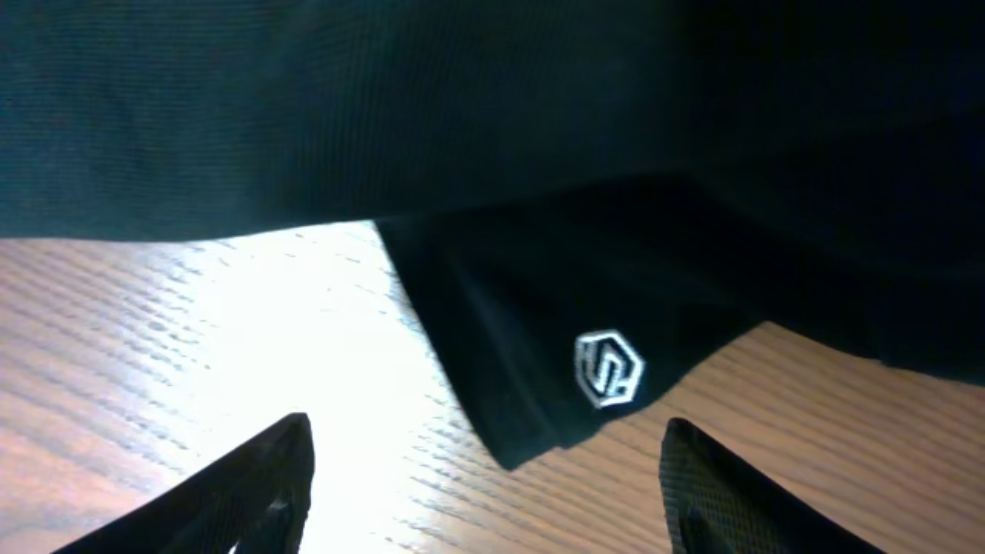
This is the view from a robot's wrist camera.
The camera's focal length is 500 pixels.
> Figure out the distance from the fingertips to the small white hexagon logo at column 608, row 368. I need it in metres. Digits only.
0.033
